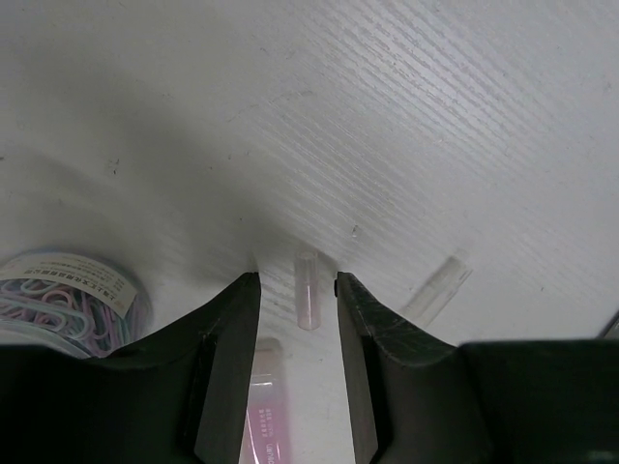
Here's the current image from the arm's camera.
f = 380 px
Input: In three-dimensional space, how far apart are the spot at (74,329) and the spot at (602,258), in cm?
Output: 20.8 centimetres
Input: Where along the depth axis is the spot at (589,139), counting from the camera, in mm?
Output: Roughly 142 millimetres.
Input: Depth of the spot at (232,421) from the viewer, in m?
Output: Around 0.098 metres.
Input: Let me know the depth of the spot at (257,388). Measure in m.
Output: Around 0.165 metres.
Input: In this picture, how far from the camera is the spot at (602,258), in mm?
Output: Depth: 168 millimetres.
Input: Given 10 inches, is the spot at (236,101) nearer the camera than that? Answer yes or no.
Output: Yes
